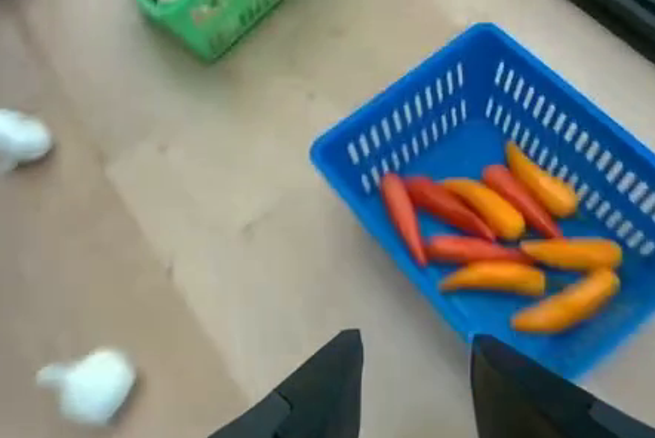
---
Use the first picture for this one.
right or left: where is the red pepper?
Right.
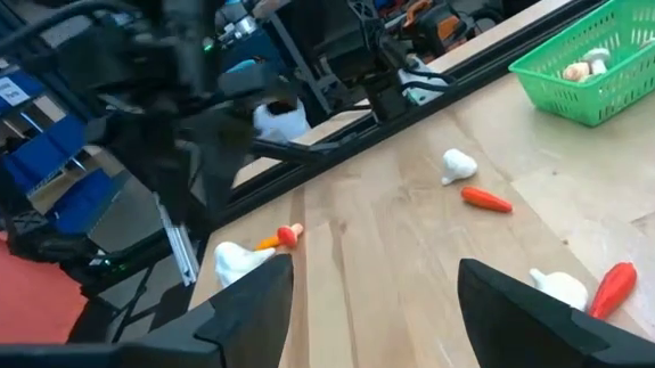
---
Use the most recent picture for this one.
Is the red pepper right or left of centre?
Right.
